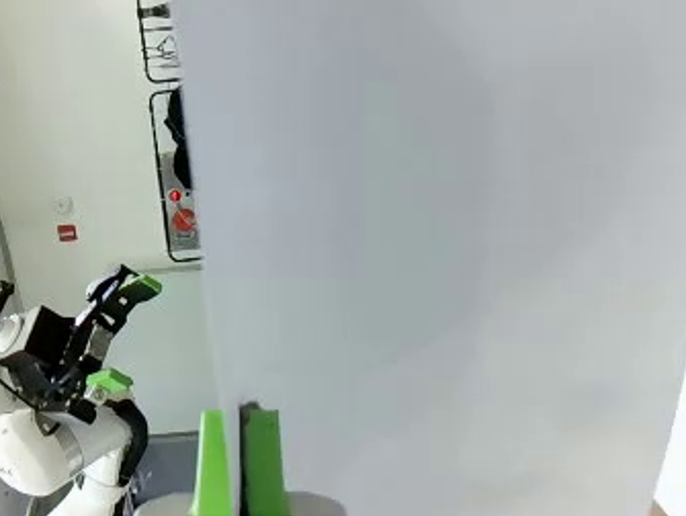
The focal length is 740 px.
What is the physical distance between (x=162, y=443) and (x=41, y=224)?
1789mm

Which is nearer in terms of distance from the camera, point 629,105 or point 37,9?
point 629,105

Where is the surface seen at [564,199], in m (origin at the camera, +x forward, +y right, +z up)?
(0.162, 0.050, 0.013)

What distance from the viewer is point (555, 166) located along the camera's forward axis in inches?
6.24

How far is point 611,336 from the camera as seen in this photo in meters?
0.180

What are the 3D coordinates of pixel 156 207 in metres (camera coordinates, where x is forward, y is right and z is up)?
(4.369, -1.124, 0.303)

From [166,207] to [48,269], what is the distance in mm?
912

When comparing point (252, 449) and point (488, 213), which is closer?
point (252, 449)

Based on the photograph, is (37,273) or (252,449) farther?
(37,273)

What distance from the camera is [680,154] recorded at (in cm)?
17.1

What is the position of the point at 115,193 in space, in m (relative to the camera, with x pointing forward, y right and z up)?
(4.301, -1.367, 0.389)

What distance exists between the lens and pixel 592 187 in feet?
0.535

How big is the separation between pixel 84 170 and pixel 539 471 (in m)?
4.371

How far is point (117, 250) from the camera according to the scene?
175.39 inches

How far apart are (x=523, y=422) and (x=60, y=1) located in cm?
421.7

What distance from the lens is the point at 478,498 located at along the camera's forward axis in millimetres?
184

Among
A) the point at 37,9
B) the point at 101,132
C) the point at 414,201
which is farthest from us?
the point at 101,132

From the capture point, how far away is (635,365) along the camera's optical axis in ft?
0.618

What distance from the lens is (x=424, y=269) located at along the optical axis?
0.514 ft

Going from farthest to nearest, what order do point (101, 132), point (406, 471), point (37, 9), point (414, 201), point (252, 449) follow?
1. point (101, 132)
2. point (37, 9)
3. point (406, 471)
4. point (414, 201)
5. point (252, 449)

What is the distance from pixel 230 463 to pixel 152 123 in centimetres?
423.9

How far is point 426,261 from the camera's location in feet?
0.513

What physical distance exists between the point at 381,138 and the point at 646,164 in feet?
0.227
